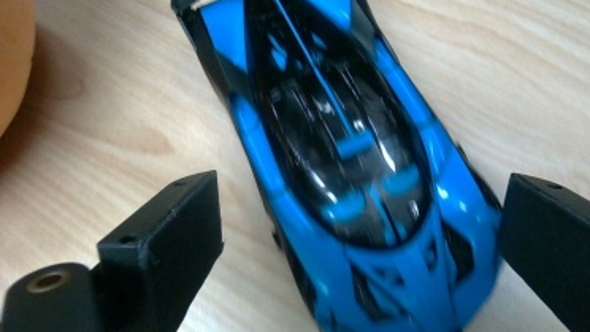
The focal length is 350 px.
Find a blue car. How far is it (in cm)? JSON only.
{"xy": [383, 207], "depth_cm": 10.4}
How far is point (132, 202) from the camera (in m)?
0.133
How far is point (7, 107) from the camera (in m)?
0.119
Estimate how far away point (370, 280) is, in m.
0.102
